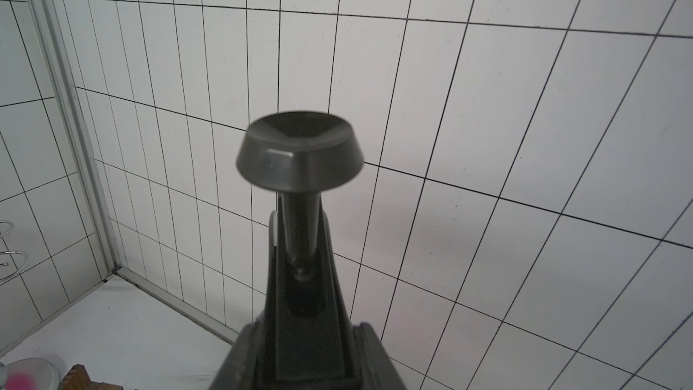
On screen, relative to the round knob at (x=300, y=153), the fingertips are lower.
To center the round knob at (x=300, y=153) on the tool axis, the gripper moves 0.1 inches to the left and 2.4 inches up.
